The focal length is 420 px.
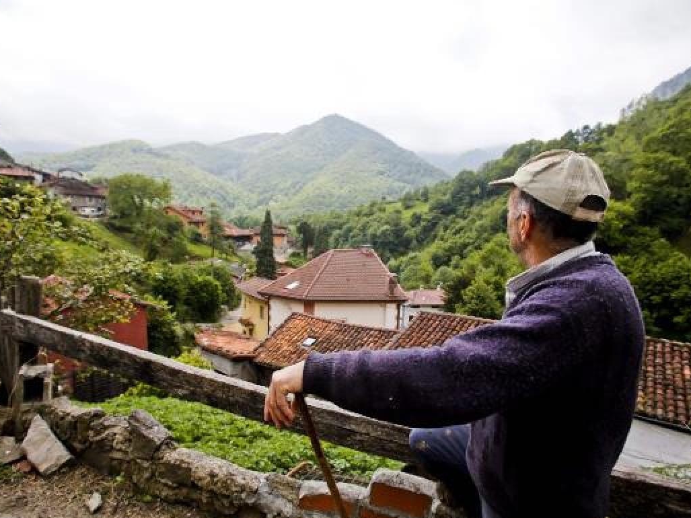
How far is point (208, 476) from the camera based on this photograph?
2672 millimetres

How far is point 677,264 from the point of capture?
28.9m

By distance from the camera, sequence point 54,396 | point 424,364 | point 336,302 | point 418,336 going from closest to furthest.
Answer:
point 424,364, point 54,396, point 418,336, point 336,302

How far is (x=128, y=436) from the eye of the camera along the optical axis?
126 inches

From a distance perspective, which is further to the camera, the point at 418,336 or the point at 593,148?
the point at 593,148

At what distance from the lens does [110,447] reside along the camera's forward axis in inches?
127

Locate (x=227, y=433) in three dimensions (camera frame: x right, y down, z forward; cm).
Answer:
(-163, 242, 594)

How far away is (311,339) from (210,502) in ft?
46.4

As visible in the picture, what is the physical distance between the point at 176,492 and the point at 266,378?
15808 mm

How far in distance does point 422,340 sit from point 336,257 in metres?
13.2

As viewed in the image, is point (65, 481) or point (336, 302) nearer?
point (65, 481)

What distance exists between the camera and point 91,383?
14.9m

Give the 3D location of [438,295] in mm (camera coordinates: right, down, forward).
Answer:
(10000, 3944, 45242)

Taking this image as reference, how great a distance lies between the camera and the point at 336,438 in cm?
217

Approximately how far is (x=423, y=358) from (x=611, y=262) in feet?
1.95

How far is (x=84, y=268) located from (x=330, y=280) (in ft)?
61.7

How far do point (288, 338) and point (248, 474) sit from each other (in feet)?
49.2

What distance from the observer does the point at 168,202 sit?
64.3 m

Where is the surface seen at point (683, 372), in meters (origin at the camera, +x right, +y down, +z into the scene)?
(8.80, 2.95, 10.79)

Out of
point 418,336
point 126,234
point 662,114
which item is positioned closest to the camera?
point 418,336

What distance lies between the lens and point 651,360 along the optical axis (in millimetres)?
11437

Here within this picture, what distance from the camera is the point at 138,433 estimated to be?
2.94m

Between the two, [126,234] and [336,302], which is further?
[126,234]
